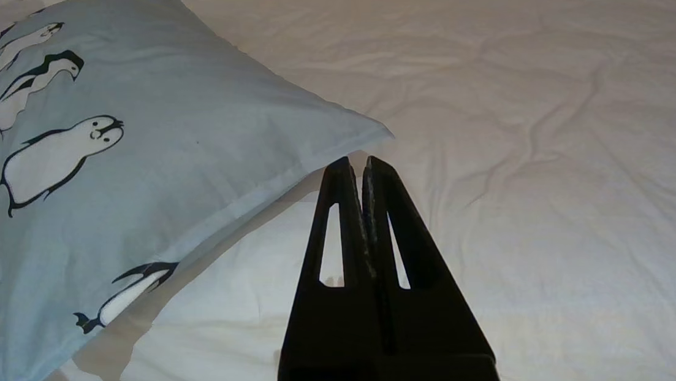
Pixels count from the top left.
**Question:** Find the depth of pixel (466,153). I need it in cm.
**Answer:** 51.0

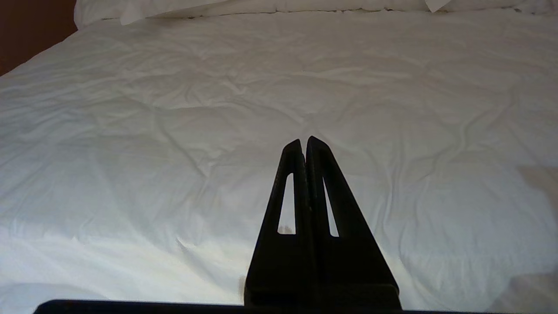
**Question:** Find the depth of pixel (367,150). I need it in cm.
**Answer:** 49.2

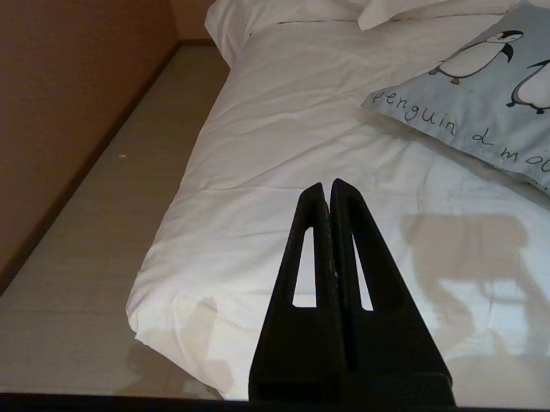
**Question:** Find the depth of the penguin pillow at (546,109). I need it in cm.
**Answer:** 43.0

